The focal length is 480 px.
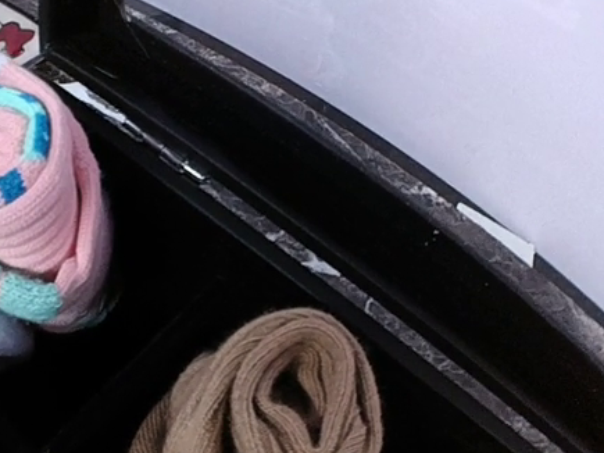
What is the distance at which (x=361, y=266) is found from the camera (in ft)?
0.385

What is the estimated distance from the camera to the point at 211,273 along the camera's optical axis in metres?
0.128

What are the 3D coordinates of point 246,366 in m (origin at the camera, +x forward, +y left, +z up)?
(0.085, 0.010, -0.026)

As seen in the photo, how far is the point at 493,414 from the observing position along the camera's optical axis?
11.0cm

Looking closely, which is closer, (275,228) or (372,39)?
(275,228)

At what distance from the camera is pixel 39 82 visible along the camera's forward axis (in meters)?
0.094

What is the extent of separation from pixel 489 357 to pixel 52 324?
0.111 metres

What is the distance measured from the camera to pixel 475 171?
0.915 feet

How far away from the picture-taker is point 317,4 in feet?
0.852

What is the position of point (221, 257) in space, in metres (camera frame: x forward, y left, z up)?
(0.122, 0.021, -0.008)

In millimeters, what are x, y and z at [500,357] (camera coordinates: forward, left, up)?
(112, -52, -32)

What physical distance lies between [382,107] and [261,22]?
0.306 feet

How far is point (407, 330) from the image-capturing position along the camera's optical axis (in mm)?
115

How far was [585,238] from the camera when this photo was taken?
0.261m

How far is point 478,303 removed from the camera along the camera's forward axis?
0.113 m

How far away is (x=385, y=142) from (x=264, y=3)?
0.115 meters

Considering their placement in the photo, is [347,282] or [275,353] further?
[347,282]

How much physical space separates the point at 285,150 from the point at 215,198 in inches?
0.85

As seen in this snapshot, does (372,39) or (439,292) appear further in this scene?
(372,39)

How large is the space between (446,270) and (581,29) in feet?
0.534

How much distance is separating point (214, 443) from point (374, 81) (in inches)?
9.45

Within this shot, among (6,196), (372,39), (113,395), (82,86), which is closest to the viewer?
(6,196)

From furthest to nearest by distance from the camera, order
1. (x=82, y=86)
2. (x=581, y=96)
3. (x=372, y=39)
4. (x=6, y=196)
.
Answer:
(x=372, y=39)
(x=581, y=96)
(x=82, y=86)
(x=6, y=196)
